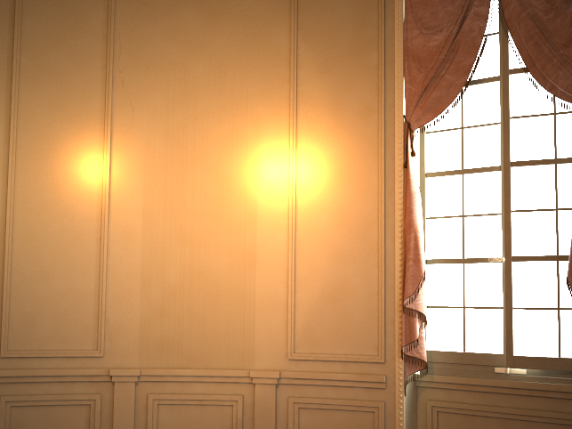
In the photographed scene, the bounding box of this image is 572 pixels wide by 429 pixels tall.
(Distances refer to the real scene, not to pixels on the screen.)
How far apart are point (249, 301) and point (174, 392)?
2.78ft

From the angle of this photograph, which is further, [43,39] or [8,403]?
[43,39]

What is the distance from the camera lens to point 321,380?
18.2ft

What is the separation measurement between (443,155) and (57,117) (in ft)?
9.18

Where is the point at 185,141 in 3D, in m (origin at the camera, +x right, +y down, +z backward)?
(-0.75, -0.54, -5.87)

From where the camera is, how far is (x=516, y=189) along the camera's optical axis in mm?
5206

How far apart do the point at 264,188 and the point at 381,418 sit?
1.83 metres

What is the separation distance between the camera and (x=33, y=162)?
5.63 m

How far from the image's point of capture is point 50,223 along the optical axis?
562 centimetres

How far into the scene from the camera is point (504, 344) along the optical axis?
523cm

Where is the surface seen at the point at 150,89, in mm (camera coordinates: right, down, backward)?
(-1011, -933, -5888)

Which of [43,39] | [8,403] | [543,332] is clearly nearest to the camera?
[543,332]

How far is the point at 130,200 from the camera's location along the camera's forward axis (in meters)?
5.77

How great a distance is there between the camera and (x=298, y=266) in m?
5.69

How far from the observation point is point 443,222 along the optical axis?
5.60 metres

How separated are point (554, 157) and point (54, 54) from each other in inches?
140

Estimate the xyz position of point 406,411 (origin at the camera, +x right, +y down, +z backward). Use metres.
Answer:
(0.84, 1.37, -5.46)

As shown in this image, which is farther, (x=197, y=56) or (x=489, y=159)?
(x=197, y=56)

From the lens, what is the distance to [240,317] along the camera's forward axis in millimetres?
5712

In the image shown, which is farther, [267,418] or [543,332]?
[267,418]

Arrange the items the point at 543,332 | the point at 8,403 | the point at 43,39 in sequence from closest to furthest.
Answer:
the point at 543,332, the point at 8,403, the point at 43,39

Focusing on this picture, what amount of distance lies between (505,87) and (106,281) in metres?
3.09

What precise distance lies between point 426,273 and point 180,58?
7.94 feet
